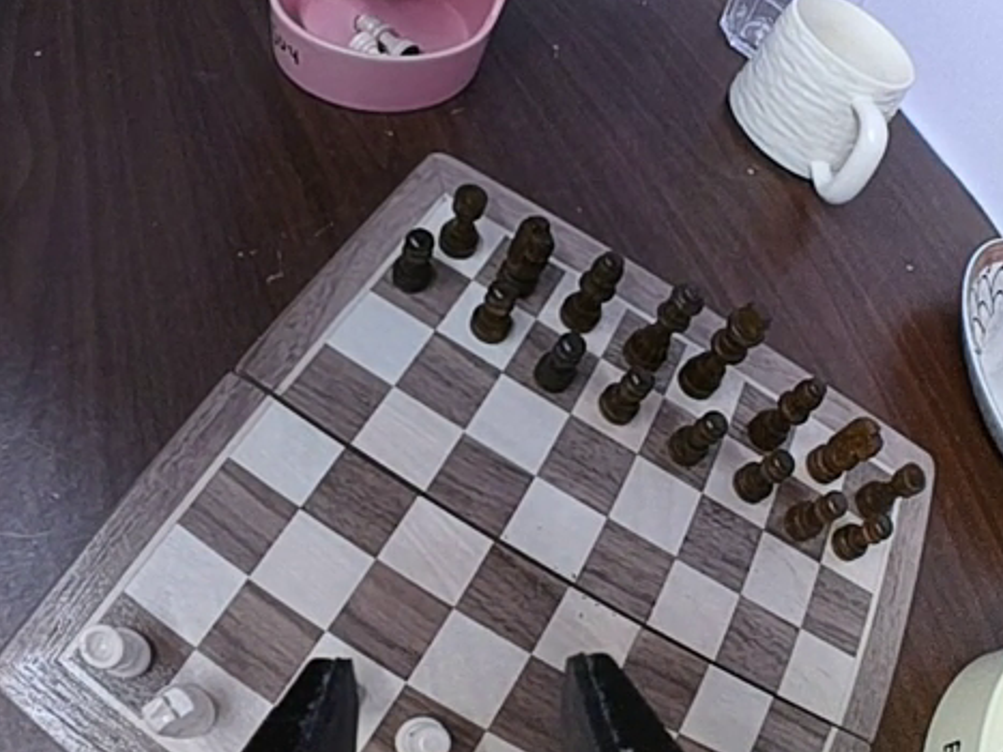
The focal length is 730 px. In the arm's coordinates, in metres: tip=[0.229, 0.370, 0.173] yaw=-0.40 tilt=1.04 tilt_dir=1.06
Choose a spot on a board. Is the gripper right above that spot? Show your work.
Board: at (379, 499)
Where the gripper would land: (383, 723)
Gap right in the image: about -0.004 m
Gap up in the image: about 0.076 m
Image right, in the arm's axes = (cos(yaw), sin(yaw)) = (cos(-0.40), sin(-0.40)) = (0.921, -0.389)
Image up, in the arm's axes = (-sin(yaw), cos(yaw)) = (0.389, 0.921)
Move = gap right * image right + gap up * image up = -0.004 * (0.921, -0.389) + 0.076 * (0.389, 0.921) = (0.026, 0.072) m
Target = tip + move = (0.229, 0.370) + (0.026, 0.072) = (0.255, 0.442) m
Distance to move = sqrt(0.026^2 + 0.072^2) = 0.077 m
Lined up (within 0.02 m)? 0.077 >= 0.02, so no
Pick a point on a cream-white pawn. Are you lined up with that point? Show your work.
Cream-white pawn: at (110, 649)
Where the gripper would land: (383, 723)
Gap right in the image: about -0.086 m
Gap up in the image: about 0.014 m
Image right, in the arm's axes = (cos(yaw), sin(yaw)) = (cos(-0.40), sin(-0.40)) = (0.921, -0.389)
Image up, in the arm's axes = (-sin(yaw), cos(yaw)) = (0.389, 0.921)
Move = gap right * image right + gap up * image up = -0.086 * (0.921, -0.389) + 0.014 * (0.389, 0.921) = (-0.074, 0.046) m
Target = tip + move = (0.229, 0.370) + (-0.074, 0.046) = (0.155, 0.416) m
Distance to move = sqrt((-0.074)^2 + 0.046^2) = 0.087 m
Lined up (within 0.02 m)? 0.087 >= 0.02, so no
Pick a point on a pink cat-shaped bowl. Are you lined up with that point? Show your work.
Pink cat-shaped bowl: at (449, 5)
Where the gripper would land: (383, 723)
Gap right in the image: about 0.022 m
Gap up in the image: about 0.386 m
Image right, in the arm's axes = (cos(yaw), sin(yaw)) = (cos(-0.40), sin(-0.40)) = (0.921, -0.389)
Image up, in the arm's axes = (-sin(yaw), cos(yaw)) = (0.389, 0.921)
Move = gap right * image right + gap up * image up = 0.022 * (0.921, -0.389) + 0.386 * (0.389, 0.921) = (0.170, 0.347) m
Target = tip + move = (0.229, 0.370) + (0.170, 0.347) = (0.399, 0.717) m
Distance to move = sqrt(0.170^2 + 0.347^2) = 0.386 m
Lined up (within 0.02 m)? 0.386 >= 0.02, so no
